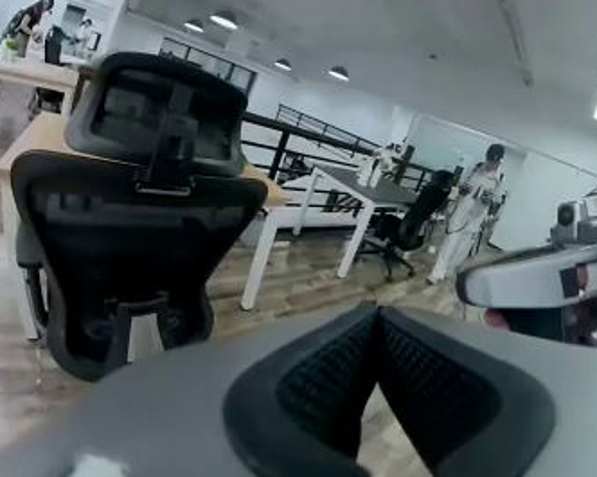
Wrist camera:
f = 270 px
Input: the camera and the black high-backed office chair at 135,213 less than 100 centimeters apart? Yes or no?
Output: yes
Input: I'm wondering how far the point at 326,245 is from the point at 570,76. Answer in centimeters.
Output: 483
